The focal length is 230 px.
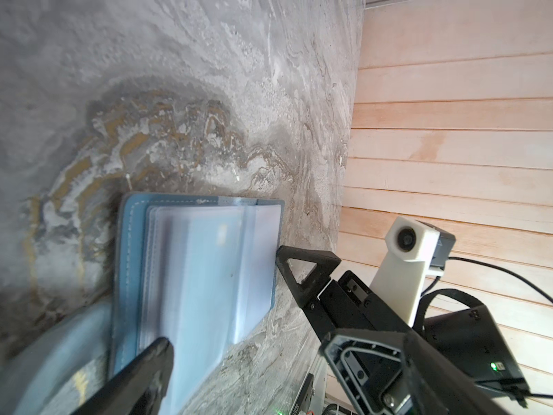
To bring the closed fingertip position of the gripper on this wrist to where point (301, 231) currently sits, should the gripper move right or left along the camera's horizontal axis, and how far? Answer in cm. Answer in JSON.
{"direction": "right", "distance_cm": 3.1}

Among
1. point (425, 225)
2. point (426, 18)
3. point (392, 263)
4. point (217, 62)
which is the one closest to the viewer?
point (217, 62)

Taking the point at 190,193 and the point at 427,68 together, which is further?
the point at 427,68

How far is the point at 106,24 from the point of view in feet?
0.282

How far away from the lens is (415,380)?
3.17 inches

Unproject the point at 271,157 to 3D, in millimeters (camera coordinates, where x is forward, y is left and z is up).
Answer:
(206, 4, 40)

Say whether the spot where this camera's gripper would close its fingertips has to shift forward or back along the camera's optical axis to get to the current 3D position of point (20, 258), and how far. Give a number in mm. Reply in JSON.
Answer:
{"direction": "back", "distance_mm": 19}

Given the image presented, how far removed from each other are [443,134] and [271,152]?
49.1 centimetres

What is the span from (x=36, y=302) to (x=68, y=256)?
0.015 m

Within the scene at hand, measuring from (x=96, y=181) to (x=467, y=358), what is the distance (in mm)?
296

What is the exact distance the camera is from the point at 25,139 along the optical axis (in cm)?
7.1

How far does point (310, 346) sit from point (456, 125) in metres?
0.530

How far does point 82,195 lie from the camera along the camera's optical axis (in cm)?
8.6

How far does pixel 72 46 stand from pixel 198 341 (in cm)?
13.1

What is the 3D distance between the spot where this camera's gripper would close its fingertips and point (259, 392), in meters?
0.207

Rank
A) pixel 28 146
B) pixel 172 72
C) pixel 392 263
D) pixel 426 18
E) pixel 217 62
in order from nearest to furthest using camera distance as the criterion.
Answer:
pixel 28 146 < pixel 172 72 < pixel 217 62 < pixel 392 263 < pixel 426 18

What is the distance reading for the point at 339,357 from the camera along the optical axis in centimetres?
13.7

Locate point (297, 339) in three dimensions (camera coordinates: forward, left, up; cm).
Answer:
(35.4, -3.3, -19.2)

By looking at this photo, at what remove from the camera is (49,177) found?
0.253 ft

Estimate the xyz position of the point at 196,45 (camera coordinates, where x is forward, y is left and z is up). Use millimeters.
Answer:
(121, 40, 76)

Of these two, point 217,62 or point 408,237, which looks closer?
point 217,62

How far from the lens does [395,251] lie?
20.3cm

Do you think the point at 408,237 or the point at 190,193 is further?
the point at 408,237

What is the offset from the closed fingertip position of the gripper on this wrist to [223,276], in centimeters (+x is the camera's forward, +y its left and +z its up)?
(5.2, 3.5, 1.3)

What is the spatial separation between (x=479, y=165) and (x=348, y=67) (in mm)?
348

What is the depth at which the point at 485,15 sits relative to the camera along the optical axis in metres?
0.449

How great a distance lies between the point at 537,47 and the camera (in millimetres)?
424
